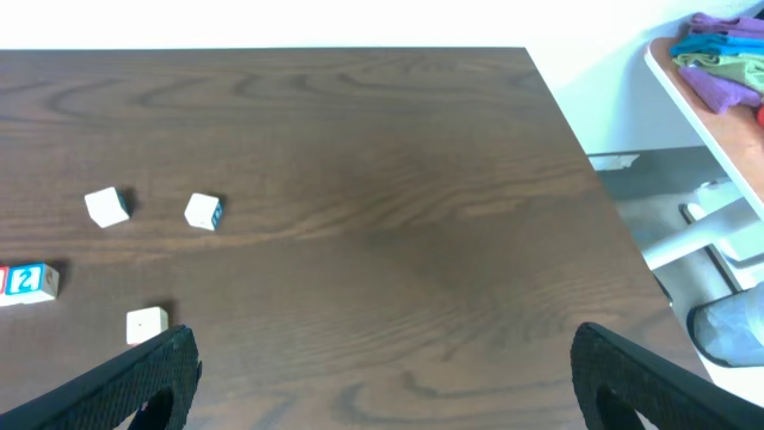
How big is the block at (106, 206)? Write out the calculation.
Actual size: about 3.9 cm
Edge pixels: (101, 191), (112, 223)
Size in pixels = sqrt((112 - 101)^2 + (223 - 191)^2) = 34 px
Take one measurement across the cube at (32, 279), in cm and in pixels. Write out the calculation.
Actual size: about 4.0 cm
Edge pixels: (32, 264), (32, 302)
Size in pixels = 302 - 264 = 38 px
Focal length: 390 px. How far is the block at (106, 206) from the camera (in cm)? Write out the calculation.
Distance = focal length * actual size / size in pixels = 390 * 3.9 / 34 = 44.7 cm
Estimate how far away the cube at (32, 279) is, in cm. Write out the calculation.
Distance = focal length * actual size / size in pixels = 390 * 4.0 / 38 = 41.1 cm
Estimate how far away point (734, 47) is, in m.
0.764
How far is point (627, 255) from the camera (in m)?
0.569
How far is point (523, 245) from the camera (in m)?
0.544
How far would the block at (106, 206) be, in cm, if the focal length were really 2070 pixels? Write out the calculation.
Distance = focal length * actual size / size in pixels = 2070 * 3.9 / 34 = 237.4 cm
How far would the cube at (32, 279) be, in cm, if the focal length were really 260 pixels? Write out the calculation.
Distance = focal length * actual size / size in pixels = 260 * 4.0 / 38 = 27.4 cm
